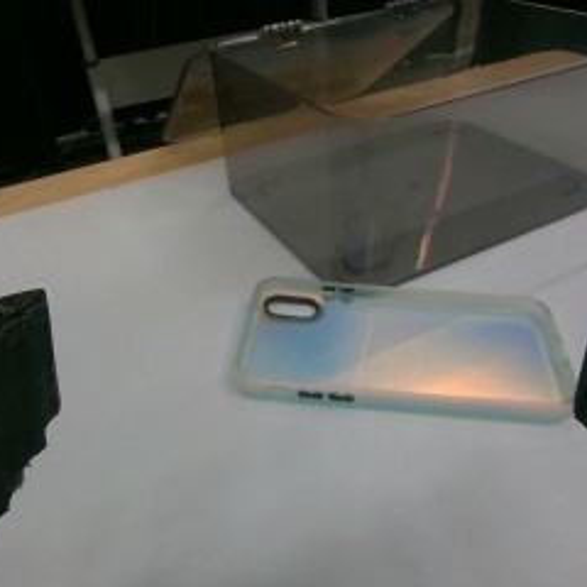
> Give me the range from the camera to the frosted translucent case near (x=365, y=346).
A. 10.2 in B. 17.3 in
A
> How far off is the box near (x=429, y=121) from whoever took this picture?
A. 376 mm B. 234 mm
B
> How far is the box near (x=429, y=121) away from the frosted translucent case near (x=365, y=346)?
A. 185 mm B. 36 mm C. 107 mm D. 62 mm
C
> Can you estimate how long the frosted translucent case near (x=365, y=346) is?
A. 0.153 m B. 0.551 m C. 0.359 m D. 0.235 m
A
